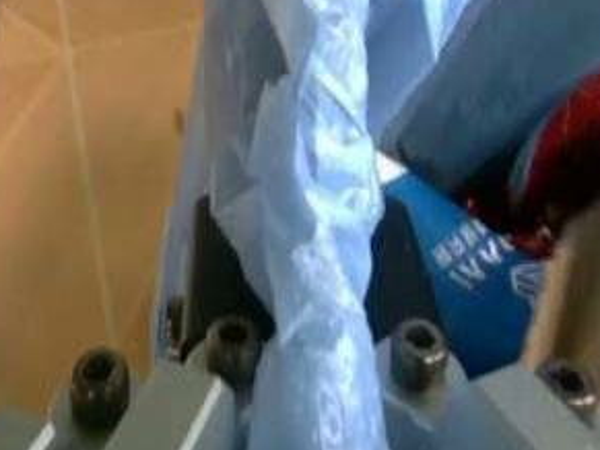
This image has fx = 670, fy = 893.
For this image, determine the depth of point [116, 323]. 46.7cm
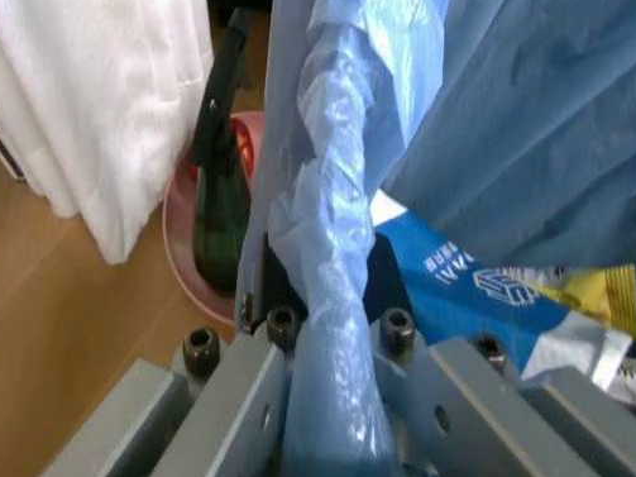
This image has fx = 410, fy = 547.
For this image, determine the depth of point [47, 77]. 29.9cm
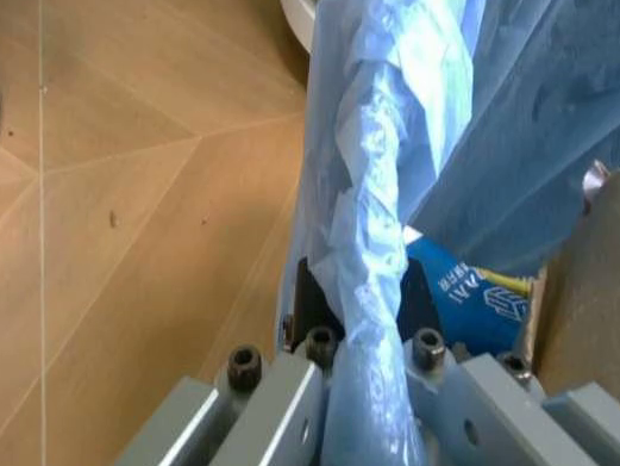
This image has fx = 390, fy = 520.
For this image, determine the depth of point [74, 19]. 61.0cm
